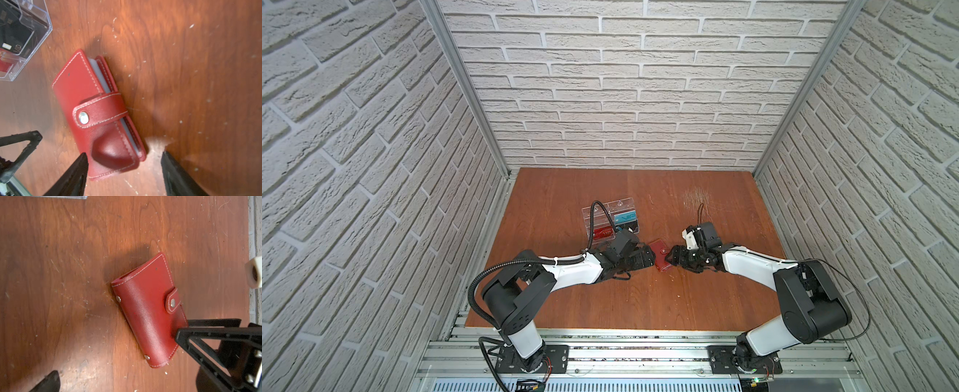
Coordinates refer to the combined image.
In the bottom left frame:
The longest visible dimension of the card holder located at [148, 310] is 4 inches.
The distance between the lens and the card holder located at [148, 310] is 6 inches.
